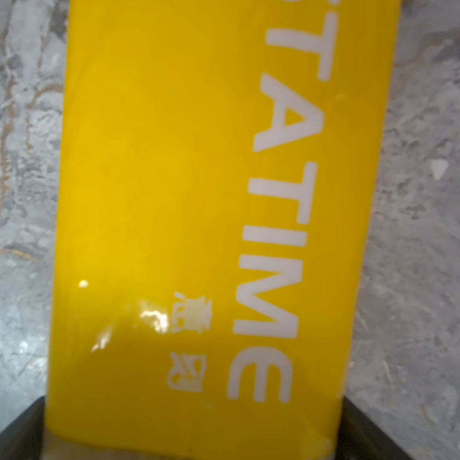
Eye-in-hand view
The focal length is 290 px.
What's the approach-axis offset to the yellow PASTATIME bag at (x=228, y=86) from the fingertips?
14mm

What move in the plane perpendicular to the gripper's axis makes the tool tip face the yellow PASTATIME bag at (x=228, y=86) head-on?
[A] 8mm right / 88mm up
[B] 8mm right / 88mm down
A

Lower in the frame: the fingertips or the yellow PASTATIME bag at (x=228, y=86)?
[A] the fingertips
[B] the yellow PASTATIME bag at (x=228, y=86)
A

